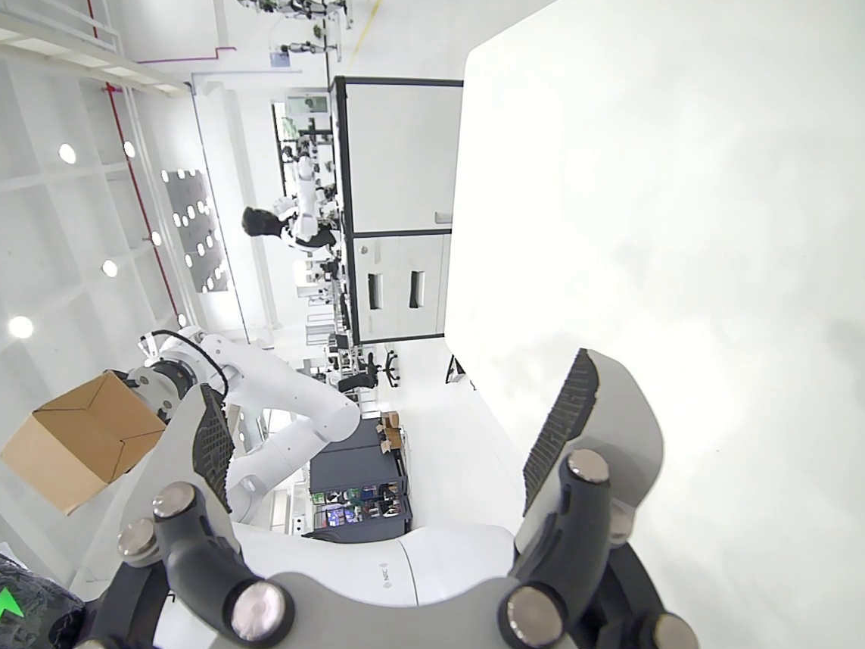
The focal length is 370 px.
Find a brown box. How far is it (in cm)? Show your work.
Location: (84, 438)
Edge pixels: (45, 403), (118, 477)
Span in pixels = sqrt((118 - 45)^2 + (477 - 403)^2) = 104 px
Real span: about 8.1 cm
Depth = focal length * real span / span in pixels = 370 * 8.1 / 104 = 28.8 cm
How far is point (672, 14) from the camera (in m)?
0.257
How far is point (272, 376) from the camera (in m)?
0.647
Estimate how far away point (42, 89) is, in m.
3.972
